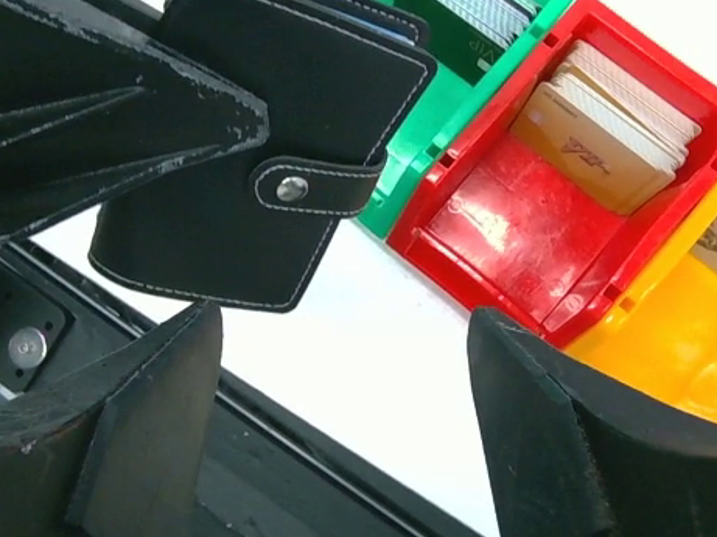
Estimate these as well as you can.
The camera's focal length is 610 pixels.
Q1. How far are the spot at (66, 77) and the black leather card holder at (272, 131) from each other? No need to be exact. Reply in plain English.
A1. The distance of the spot at (66, 77) from the black leather card holder at (272, 131) is about 0.06m.

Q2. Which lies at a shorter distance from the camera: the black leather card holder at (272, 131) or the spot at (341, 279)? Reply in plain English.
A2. Of the black leather card holder at (272, 131) and the spot at (341, 279), the shallower in depth is the black leather card holder at (272, 131).

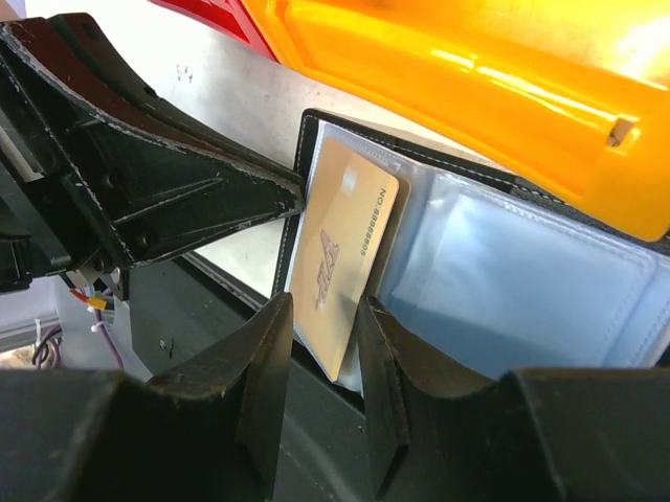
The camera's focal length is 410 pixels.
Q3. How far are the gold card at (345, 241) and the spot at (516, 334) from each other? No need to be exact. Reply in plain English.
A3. The distance of the gold card at (345, 241) from the spot at (516, 334) is about 0.07m.

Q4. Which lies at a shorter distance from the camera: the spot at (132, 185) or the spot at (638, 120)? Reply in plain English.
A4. Of the spot at (132, 185) and the spot at (638, 120), the shallower in depth is the spot at (638, 120).

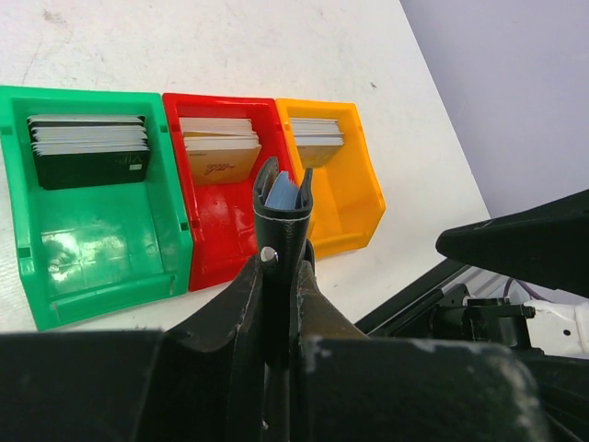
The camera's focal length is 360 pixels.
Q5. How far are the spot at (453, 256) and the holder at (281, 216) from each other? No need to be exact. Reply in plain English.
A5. The distance of the spot at (453, 256) from the holder at (281, 216) is about 0.12m.

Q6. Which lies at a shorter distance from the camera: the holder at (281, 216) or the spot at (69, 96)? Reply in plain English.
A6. Of the holder at (281, 216) and the spot at (69, 96), the shallower in depth is the holder at (281, 216).

